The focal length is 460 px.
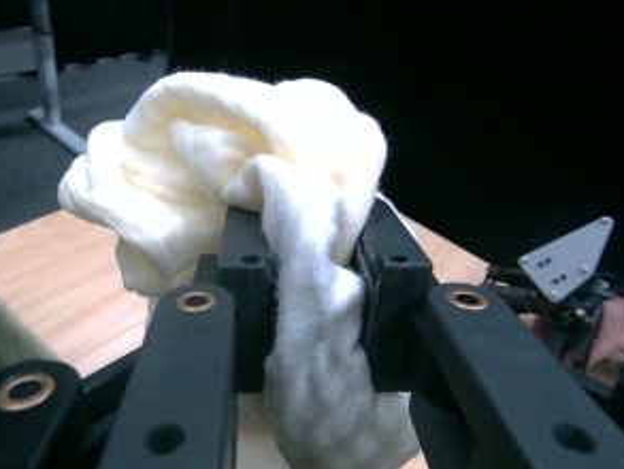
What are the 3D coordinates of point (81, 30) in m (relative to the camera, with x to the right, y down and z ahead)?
(-1.150, -1.019, 2.211)

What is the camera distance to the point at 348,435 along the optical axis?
88mm

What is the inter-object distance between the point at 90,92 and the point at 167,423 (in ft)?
8.052

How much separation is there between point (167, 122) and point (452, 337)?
75mm

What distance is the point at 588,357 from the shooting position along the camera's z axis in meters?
0.455

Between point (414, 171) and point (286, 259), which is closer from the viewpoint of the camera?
point (286, 259)

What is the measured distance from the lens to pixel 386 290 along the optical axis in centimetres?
8.3

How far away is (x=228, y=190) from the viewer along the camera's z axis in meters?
0.098

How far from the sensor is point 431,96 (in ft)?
3.227

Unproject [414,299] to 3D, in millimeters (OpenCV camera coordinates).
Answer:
(18, 12, 84)

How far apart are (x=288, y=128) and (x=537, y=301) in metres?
0.457

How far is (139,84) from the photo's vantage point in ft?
7.683

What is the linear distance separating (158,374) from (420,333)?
0.146ft

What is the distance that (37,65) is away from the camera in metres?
1.609

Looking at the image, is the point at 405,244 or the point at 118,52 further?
the point at 118,52

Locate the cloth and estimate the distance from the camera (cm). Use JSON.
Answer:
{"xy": [277, 195], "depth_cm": 9.0}

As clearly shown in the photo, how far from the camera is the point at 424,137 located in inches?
40.21

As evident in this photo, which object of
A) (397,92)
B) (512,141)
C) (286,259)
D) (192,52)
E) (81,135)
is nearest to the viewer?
(286,259)
